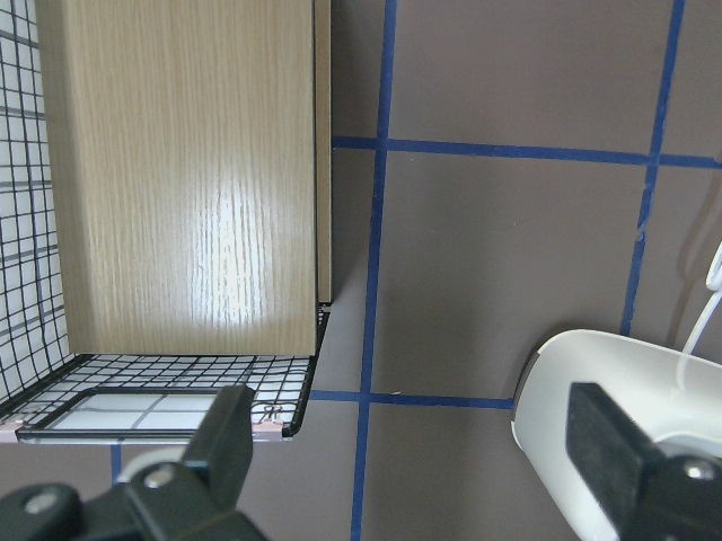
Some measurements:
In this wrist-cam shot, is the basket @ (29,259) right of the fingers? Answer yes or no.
no

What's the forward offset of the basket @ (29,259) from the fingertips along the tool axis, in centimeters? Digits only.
19.6

